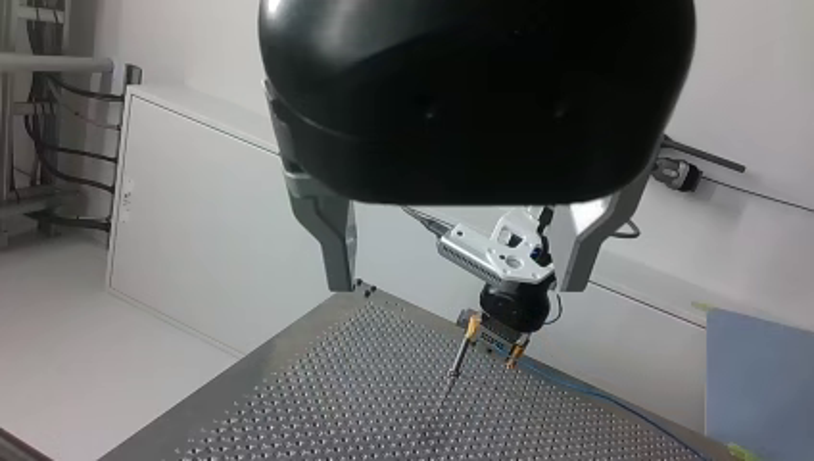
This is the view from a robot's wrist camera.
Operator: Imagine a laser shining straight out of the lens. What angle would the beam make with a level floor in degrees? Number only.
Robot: 22
